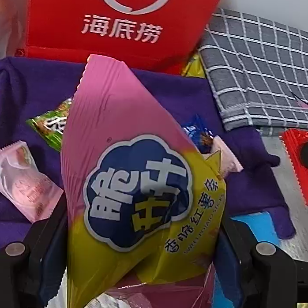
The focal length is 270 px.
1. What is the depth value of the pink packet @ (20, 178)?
Approximately 8.4 inches
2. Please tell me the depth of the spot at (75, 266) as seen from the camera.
Approximately 3.3 inches
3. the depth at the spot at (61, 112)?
Approximately 9.9 inches
